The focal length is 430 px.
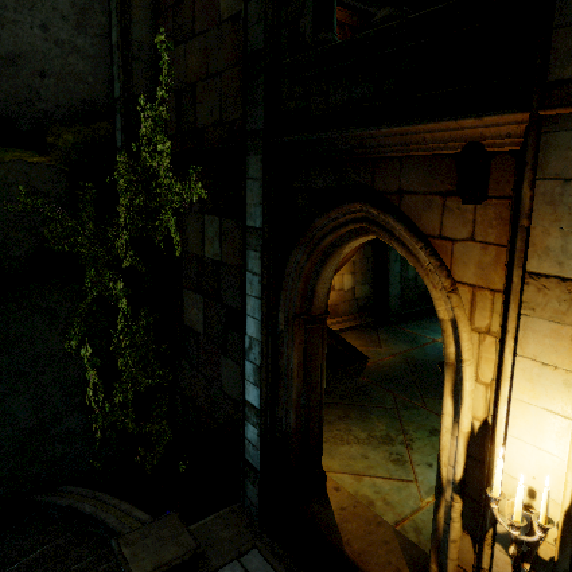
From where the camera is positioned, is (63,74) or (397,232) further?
(63,74)

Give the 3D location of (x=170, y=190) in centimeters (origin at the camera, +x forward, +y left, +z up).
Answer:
(858, 232, 195)

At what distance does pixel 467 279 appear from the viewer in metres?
3.64

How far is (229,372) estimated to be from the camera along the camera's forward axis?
24.4 ft

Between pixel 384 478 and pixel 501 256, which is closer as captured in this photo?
pixel 501 256

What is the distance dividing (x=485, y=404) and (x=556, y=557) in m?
1.10

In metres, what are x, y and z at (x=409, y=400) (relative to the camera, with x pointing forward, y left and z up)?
(10.10, -2.87, -2.60)

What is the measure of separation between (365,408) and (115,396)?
17.3ft

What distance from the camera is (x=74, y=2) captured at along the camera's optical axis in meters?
9.59

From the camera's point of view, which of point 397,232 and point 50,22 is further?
point 50,22

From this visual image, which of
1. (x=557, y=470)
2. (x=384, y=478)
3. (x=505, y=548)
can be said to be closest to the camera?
(x=557, y=470)

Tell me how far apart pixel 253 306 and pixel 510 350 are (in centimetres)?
360

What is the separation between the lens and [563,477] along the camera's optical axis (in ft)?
10.1

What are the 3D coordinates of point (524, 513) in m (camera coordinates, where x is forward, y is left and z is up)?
(3.30, -1.78, -1.68)

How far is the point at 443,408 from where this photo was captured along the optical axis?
13.2 feet

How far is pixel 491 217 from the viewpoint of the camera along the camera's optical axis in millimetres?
3394

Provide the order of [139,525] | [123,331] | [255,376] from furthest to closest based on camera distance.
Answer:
[123,331] > [139,525] > [255,376]

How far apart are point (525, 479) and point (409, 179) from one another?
262 centimetres

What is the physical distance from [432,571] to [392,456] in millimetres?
3692

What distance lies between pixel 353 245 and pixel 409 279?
1258 centimetres

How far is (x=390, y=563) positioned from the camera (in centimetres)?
506

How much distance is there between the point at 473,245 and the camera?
11.7 ft

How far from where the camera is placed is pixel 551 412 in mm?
3080
